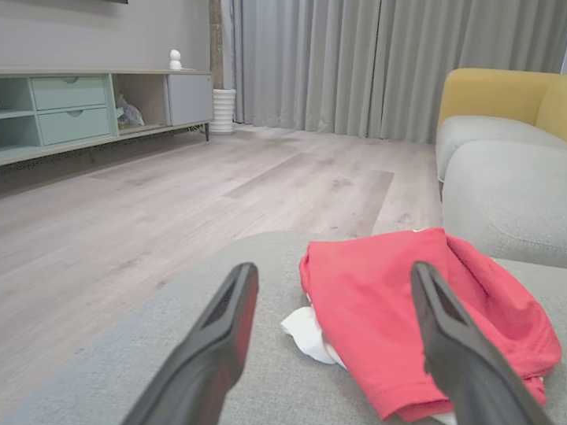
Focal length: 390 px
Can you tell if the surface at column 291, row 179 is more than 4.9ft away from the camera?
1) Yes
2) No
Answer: 1
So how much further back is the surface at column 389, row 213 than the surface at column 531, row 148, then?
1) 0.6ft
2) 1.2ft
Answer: 2
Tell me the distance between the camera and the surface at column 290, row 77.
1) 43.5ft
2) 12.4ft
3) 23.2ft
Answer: 2
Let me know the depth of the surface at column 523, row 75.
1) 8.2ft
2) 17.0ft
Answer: 1
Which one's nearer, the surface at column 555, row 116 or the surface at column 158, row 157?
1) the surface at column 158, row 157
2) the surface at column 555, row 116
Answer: 2
